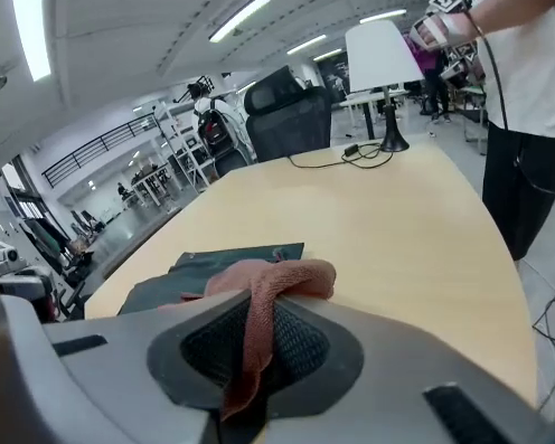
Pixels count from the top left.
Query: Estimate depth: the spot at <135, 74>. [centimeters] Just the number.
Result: 190.9
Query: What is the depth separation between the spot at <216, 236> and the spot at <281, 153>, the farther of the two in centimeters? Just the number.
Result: 43.8
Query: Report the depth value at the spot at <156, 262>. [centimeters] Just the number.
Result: 44.5
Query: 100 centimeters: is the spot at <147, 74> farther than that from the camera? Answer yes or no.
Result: yes
